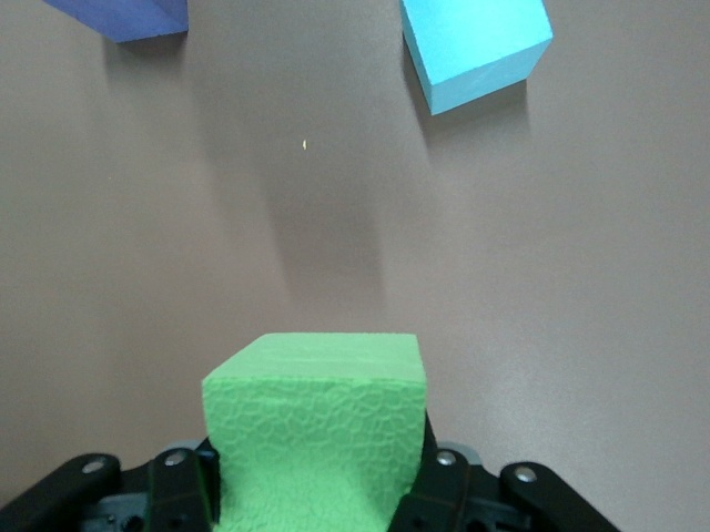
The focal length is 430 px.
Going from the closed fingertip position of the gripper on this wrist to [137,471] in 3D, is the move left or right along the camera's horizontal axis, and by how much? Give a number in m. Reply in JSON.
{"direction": "left", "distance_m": 0.045}

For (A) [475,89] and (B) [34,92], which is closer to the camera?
(A) [475,89]

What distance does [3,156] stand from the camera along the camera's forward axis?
0.330 metres

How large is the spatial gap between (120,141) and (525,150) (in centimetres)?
28.2

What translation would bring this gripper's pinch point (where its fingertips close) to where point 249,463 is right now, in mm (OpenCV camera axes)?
(-21, -7, -41)

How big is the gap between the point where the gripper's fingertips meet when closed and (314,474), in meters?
0.044

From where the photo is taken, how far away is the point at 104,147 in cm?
31.4

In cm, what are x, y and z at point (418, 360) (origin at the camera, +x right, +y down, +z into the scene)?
(1.9, 2.8, 13.2)

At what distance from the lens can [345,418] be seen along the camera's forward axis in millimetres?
116

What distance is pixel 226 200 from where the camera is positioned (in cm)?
30.1

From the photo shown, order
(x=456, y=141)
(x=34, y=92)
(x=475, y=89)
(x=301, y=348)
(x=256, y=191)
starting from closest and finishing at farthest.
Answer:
(x=301, y=348) → (x=475, y=89) → (x=456, y=141) → (x=256, y=191) → (x=34, y=92)

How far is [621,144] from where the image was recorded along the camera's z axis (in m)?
0.255

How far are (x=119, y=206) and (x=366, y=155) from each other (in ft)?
0.616

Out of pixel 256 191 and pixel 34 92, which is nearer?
pixel 256 191

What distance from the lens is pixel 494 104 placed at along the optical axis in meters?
0.266

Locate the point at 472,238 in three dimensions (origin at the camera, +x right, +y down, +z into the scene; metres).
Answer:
(0.073, -0.020, 0.275)

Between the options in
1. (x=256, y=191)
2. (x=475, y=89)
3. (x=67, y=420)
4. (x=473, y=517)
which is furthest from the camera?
(x=67, y=420)

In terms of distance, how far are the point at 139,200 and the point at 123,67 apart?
0.312 feet

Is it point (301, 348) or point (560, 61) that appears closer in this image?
point (301, 348)

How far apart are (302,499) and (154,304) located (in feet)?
0.795

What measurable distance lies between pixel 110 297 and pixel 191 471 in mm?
267

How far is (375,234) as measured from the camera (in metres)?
0.286

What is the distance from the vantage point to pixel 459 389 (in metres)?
0.285

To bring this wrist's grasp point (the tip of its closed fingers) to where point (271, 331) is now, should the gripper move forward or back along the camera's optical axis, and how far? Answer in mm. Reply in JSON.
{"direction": "forward", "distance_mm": 140}

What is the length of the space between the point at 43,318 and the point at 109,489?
30.2 cm

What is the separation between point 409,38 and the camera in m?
0.235

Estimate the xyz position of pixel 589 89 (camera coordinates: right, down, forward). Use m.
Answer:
(0.139, -0.109, 0.256)
